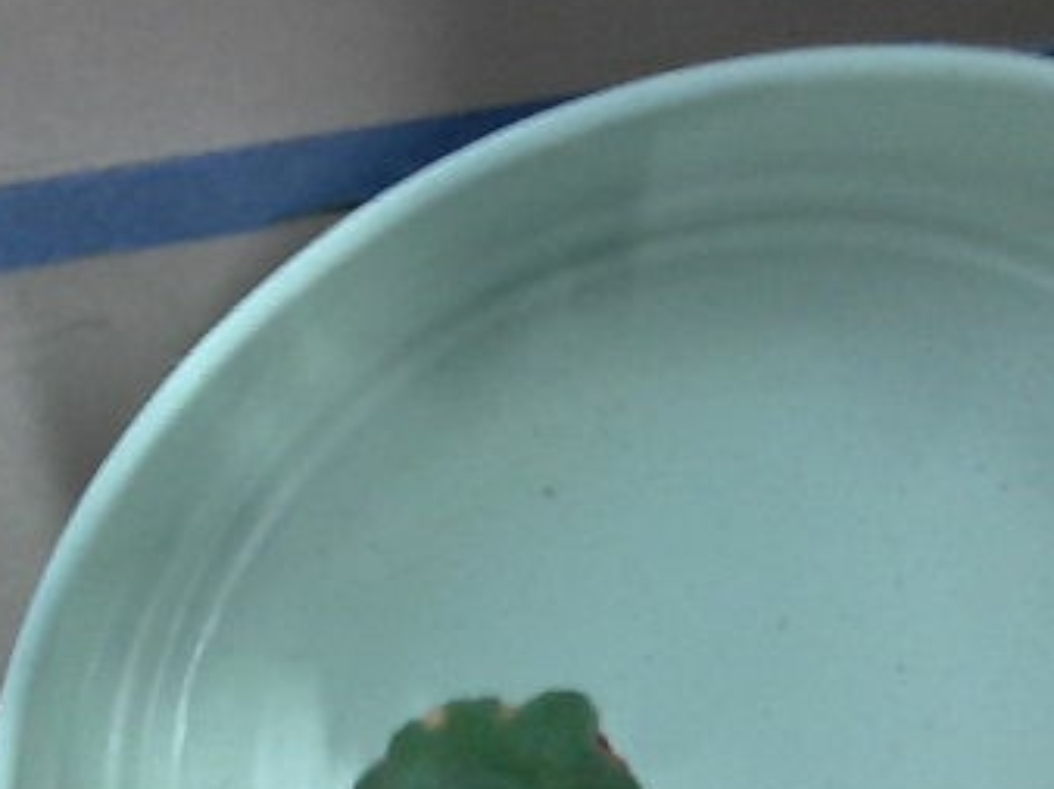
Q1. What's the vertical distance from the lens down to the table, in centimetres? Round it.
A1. 18

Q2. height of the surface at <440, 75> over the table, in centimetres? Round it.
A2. 0

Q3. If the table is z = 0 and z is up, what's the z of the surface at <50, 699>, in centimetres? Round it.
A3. 2

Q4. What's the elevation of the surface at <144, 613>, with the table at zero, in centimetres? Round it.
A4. 2

